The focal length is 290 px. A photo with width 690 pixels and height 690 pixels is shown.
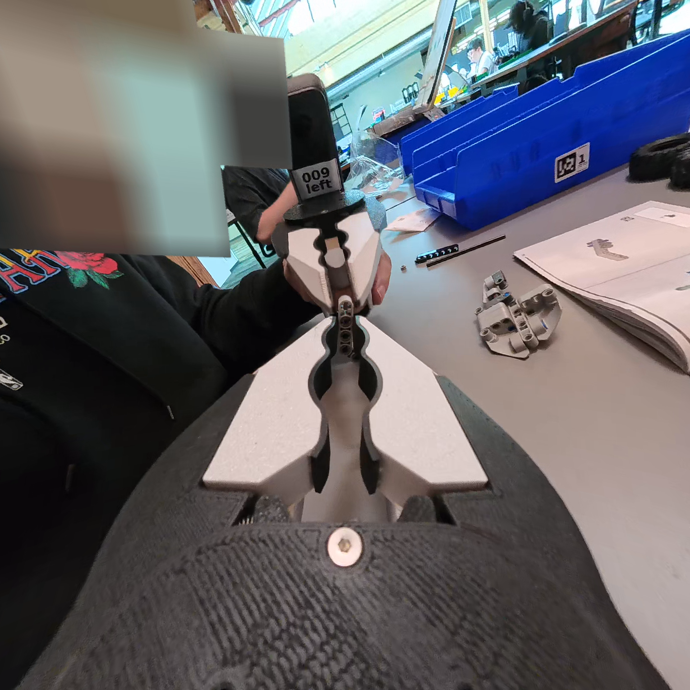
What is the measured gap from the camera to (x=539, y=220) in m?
0.347

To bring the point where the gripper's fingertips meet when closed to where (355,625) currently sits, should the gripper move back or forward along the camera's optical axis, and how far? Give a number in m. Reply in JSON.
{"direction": "back", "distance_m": 0.111}

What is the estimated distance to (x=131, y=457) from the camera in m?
0.210

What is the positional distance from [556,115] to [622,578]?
0.428 metres

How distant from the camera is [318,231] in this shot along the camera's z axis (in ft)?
0.722

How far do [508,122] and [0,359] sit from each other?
0.692 metres

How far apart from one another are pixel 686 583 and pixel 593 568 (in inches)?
4.00

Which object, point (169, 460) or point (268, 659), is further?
point (169, 460)

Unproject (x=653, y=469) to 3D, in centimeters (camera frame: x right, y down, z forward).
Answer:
(13.7, 5.5, 12.8)

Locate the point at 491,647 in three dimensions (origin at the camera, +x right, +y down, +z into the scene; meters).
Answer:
(0.020, 0.041, 0.040)

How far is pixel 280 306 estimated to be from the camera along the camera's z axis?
0.343 metres

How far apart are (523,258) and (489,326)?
0.117 m

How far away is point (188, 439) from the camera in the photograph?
2.87 inches

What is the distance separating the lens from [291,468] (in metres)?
0.067

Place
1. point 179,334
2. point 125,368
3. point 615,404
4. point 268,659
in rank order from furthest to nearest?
point 179,334, point 125,368, point 615,404, point 268,659

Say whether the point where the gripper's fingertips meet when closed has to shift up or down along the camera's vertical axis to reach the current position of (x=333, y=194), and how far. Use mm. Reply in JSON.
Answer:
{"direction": "up", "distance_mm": 123}

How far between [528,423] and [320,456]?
14.8 centimetres

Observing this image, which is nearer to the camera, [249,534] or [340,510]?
[249,534]

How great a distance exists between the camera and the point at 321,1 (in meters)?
4.322

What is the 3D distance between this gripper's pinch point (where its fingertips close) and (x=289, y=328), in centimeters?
22.2

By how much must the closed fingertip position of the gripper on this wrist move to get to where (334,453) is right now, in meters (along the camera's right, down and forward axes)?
(-0.008, 0.093, 0.057)

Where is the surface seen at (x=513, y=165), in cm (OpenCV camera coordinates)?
(20.5, -21.8, 35.2)

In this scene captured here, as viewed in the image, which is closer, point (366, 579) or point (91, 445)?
point (366, 579)

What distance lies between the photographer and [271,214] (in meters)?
1.177

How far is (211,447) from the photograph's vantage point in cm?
7.1

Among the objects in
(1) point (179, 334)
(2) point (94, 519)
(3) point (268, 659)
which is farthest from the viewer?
(1) point (179, 334)

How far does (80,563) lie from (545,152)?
21.93 inches
